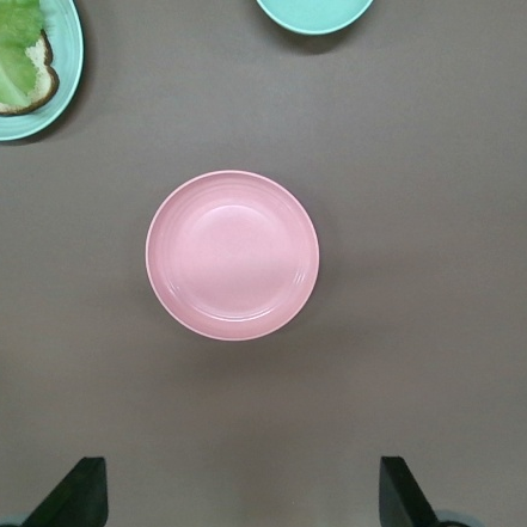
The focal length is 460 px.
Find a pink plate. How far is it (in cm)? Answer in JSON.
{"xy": [231, 250], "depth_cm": 54.8}
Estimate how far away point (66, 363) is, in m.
0.585
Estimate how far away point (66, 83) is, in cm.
49.4
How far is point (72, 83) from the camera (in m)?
0.491
